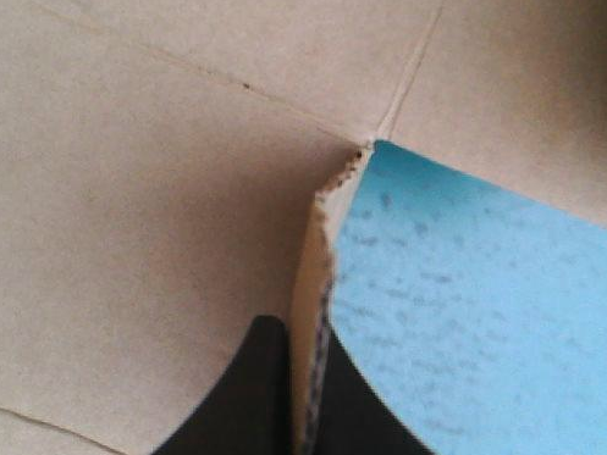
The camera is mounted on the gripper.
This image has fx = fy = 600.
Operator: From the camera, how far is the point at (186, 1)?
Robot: Around 17.5 cm.
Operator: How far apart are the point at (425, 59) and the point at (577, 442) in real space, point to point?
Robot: Around 15.1 cm.
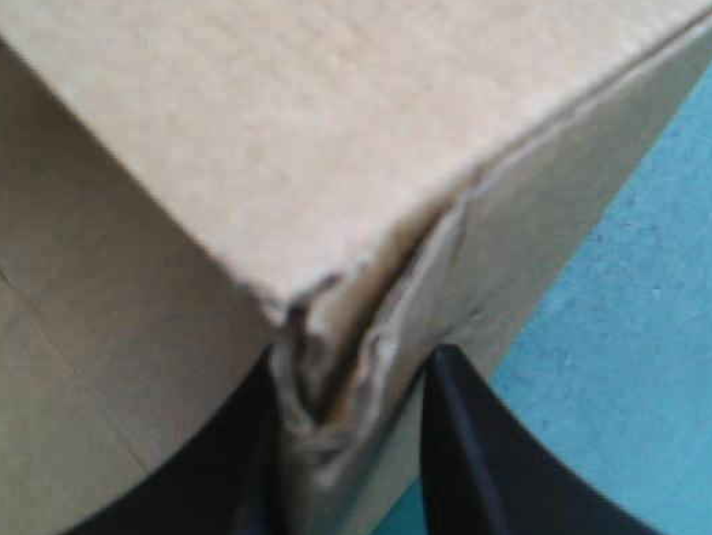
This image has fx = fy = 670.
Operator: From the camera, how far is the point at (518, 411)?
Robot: Around 25.3 cm.
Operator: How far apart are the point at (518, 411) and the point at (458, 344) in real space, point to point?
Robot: Around 12.6 cm.
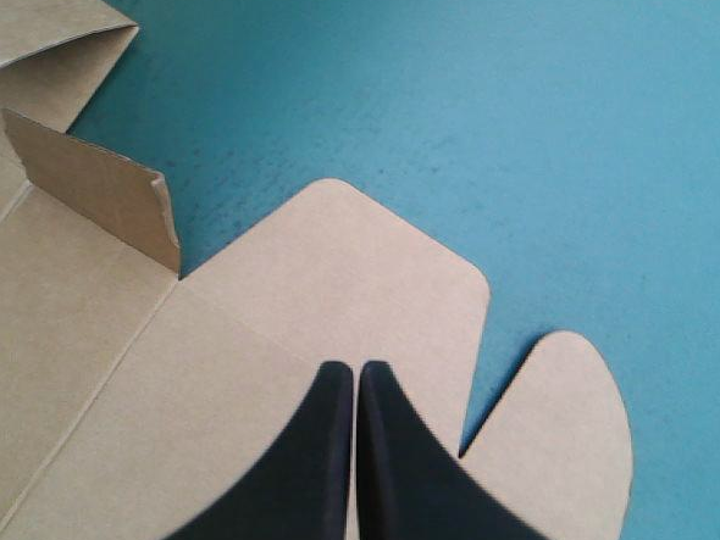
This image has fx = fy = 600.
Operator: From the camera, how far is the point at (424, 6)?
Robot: Around 36.7 cm.
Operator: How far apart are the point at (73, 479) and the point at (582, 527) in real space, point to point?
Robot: Around 27.3 cm.
